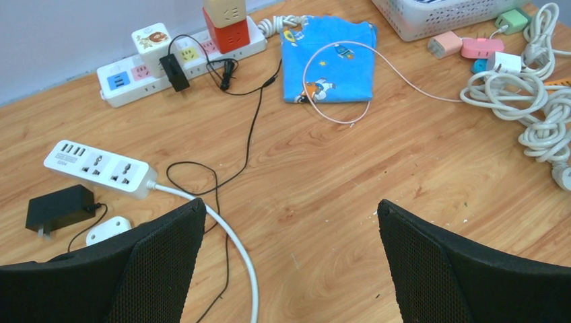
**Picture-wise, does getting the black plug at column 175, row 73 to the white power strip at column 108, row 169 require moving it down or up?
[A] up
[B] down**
B

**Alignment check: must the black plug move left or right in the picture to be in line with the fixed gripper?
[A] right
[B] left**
A

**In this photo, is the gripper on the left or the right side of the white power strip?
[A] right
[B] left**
A

